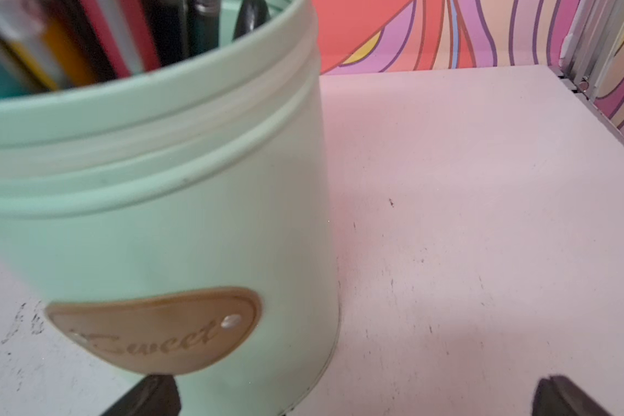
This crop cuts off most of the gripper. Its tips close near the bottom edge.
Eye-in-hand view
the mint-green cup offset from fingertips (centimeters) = 4.5 to the left, 5.5 up, 0.2 forward
